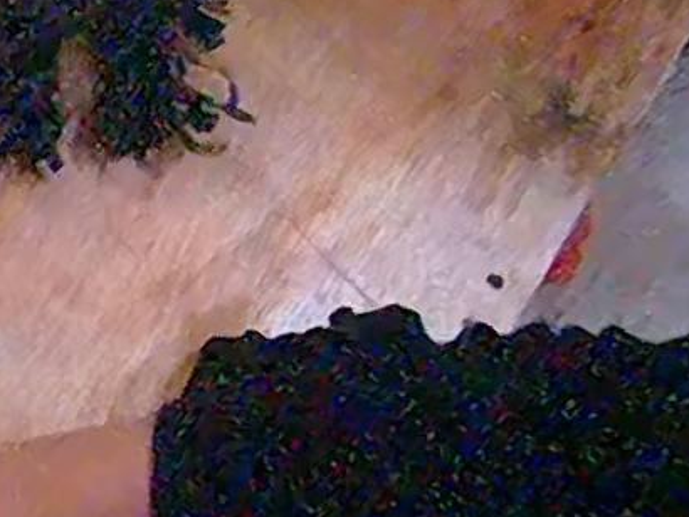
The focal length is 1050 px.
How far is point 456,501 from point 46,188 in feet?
0.733

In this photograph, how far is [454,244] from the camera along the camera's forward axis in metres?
0.488

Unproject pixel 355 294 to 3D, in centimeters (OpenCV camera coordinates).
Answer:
(0.4, 1.5, 46.9)

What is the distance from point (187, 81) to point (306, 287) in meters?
0.120

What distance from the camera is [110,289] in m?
0.457

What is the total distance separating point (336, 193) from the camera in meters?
0.496

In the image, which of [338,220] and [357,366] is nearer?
[357,366]

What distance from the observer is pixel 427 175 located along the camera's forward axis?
503 millimetres

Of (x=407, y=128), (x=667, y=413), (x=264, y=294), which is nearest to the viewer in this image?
(x=667, y=413)

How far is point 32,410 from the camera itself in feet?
1.381

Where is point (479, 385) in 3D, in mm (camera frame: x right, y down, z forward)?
(50, 47, 422)

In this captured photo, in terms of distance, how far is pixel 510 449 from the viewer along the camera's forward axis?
42.4cm

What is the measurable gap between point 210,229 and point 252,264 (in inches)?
1.01

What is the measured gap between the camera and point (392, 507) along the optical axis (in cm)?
43.6

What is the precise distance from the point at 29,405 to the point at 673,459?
0.791 feet

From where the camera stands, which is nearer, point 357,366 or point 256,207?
point 357,366

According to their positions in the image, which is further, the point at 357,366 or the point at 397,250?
the point at 397,250

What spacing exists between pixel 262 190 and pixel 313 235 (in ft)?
0.107

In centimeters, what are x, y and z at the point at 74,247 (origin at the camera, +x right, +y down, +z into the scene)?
(-12.2, -0.4, 46.7)

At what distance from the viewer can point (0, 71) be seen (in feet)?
1.602

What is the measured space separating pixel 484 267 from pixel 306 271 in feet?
0.259

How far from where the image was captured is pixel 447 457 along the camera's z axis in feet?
1.412

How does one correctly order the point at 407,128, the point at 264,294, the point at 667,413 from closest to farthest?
the point at 667,413 → the point at 264,294 → the point at 407,128
